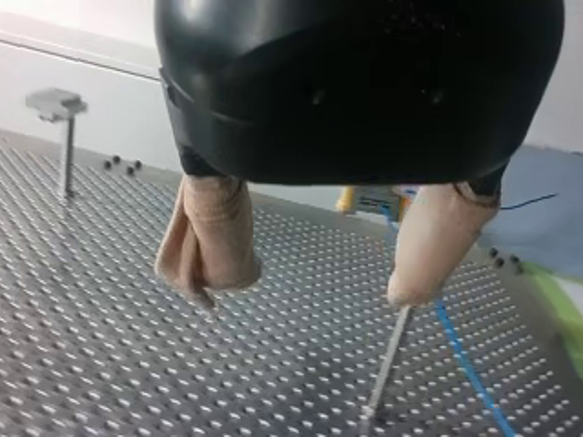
Is pixel (447, 390) nearer than 9.7 inches to the camera or not? Reply YES or NO. NO.
Pixel (157, 201) is how far from the camera in inches? 26.2 inches.
How far away does pixel (130, 184) sit from the point where this was shot in inches? 27.4 inches.
How far are pixel (130, 184) and pixel (447, 390) from each other in inches? 17.7 inches.
Tell me which of pixel (558, 385) and pixel (17, 128) sits nearer to the lens. Pixel (558, 385).
camera to pixel (543, 379) distance pls
Answer in inches. 19.3 inches.
